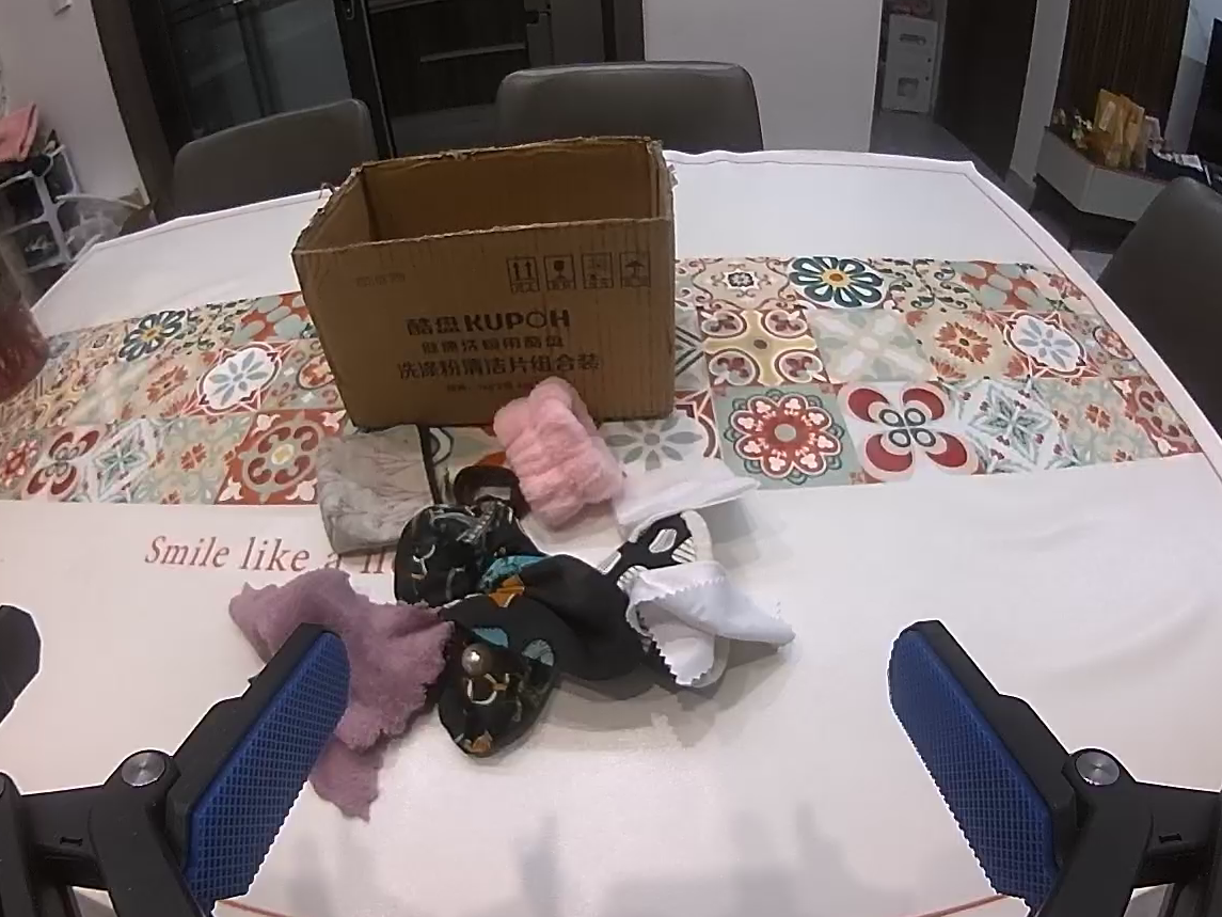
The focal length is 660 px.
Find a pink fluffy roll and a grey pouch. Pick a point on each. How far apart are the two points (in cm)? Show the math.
Pink fluffy roll: pixel (561, 454), depth: about 37.6 cm
Grey pouch: pixel (369, 486), depth: about 40.8 cm
Gap across the image: about 13.2 cm
Depth gap = 40.8 - 37.6 = 3.2 cm
Distance = sqrt(gap across the image^2 + depth gap^2) = sqrt(13.2^2 + 3.2^2) = 13.6 cm
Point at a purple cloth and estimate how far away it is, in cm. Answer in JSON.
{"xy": [364, 641], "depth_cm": 31.5}
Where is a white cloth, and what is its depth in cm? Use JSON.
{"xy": [705, 619], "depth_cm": 28.0}
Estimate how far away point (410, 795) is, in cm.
28.0
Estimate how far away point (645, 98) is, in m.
0.836
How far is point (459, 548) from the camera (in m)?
0.345
